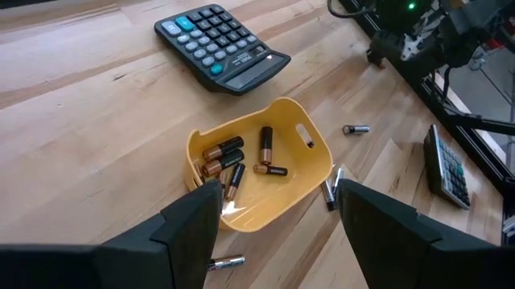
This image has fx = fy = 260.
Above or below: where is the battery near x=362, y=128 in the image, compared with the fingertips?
above
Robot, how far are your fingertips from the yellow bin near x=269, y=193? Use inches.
8
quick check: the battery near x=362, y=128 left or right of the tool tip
right
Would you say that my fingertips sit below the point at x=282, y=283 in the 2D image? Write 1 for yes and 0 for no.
0
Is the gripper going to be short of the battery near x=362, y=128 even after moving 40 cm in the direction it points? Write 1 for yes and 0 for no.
0
